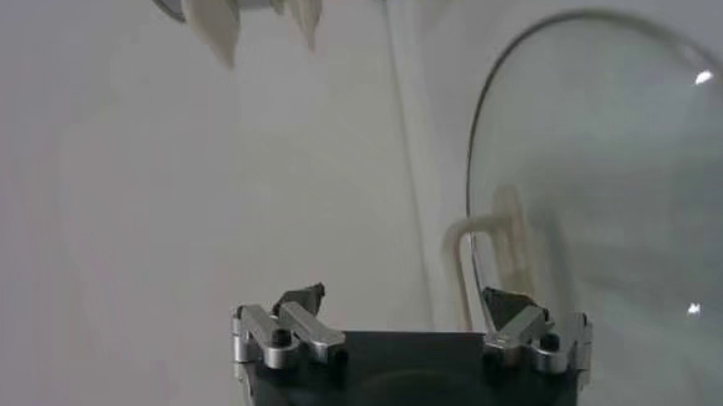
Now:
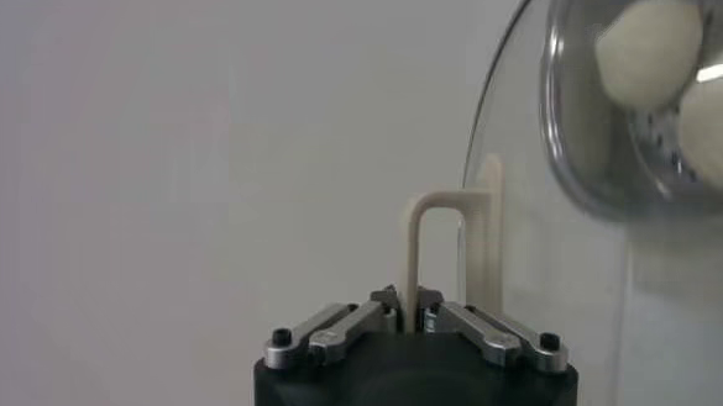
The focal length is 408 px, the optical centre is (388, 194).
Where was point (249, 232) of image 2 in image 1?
[47, 182]
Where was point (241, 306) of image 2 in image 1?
[63, 251]
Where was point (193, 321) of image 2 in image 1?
[18, 279]
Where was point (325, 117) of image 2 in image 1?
[88, 55]
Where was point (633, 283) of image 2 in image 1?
[403, 124]
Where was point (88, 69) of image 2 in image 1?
out of view
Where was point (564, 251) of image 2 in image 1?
[343, 115]
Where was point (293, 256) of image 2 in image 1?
[98, 190]
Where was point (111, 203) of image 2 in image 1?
out of view
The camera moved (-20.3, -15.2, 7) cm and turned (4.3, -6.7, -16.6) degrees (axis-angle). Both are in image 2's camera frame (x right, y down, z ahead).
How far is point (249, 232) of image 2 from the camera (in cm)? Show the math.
Same point in image 1: (47, 182)
Lens distortion: small
Without the rotation = (47, 182) rotated by (-4.3, 6.7, 16.6) degrees = (134, 130)
Disparity in x = 134 - 249 = -115 px
Pixels from centre = 134 - 388 = -254 px
Depth = (focal length * move right - pixels from centre * move ahead) / disparity = (408 * (-20.3) - (-254) * 7) / (-115) = (-8282.4 - (-1778)) / (-115) = -6504.4 / (-115) = 56.6 cm
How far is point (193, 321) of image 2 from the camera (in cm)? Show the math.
Same point in image 1: (18, 279)
Lens distortion: small
Without the rotation = (18, 279) rotated by (-4.3, 6.7, 16.6) degrees = (82, 207)
Disparity in y = 207 - 321 = -114 px
Pixels from centre = 207 - 194 = 13 px
Depth = (focal length * move down - pixels from centre * move ahead) / disparity = (408 * (-15.2) - 13 * 7) / (-114) = (-6201.6 - 91) / (-114) = -6292.6 / (-114) = 55.2 cm
